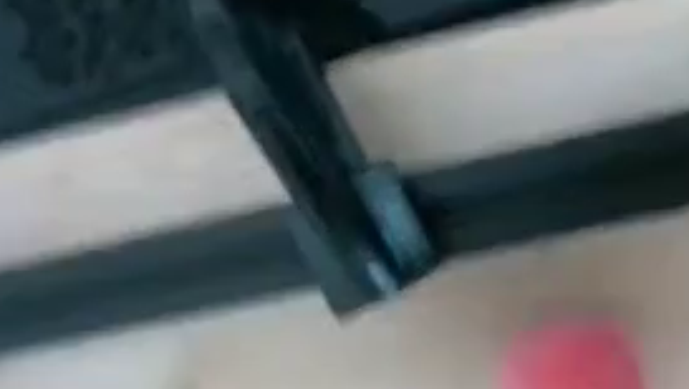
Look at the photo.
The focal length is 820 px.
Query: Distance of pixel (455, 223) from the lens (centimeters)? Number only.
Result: 18.4
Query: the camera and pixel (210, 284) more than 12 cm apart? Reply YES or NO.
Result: YES
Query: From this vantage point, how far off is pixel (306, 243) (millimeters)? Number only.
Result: 180
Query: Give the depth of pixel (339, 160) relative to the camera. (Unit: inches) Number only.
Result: 6.9
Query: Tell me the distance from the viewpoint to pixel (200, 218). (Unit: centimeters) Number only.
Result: 21.3
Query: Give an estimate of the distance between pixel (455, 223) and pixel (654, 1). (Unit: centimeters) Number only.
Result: 6.6
